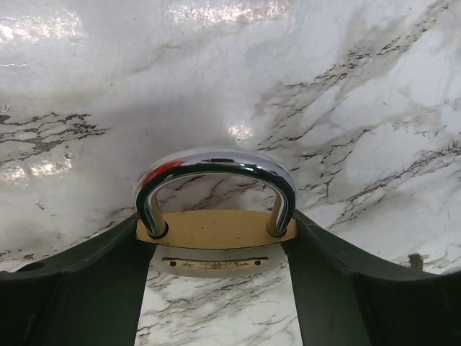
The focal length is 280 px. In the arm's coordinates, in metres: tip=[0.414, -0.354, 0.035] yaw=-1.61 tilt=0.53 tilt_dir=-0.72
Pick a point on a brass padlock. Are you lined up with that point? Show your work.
Brass padlock: at (199, 243)
Going straight down, the gripper lands at: (220, 212)
Error right in the picture ≈ -0.018 m
Error up in the picture ≈ 0.006 m (measured parallel to the ground, though from here the point appears below the landing spot)
Picture right, in the arm's axes = (cos(yaw), sin(yaw)) = (cos(-1.61), sin(-1.61)) = (-0.039, -0.999)
Picture up, in the arm's axes = (-sin(yaw), cos(yaw)) = (0.999, -0.039)
Move = error right · picture right + error up · picture up = -0.018 · (-0.039, -0.999) + 0.006 · (0.999, -0.039) = (0.007, 0.018) m
Goal = tip + move = (0.414, -0.354) + (0.007, 0.018) = (0.421, -0.336) m
Length of the move = √(0.007² + 0.018²) = 0.019 m
Lined up (within 0.02 m)? 0.019 < 0.02, so yes
